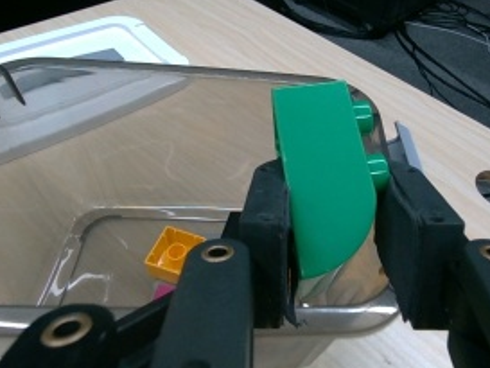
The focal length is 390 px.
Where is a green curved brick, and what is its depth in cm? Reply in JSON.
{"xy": [318, 139], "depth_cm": 9.3}
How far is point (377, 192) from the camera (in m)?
0.094
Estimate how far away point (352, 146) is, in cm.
9.2
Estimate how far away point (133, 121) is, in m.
0.271
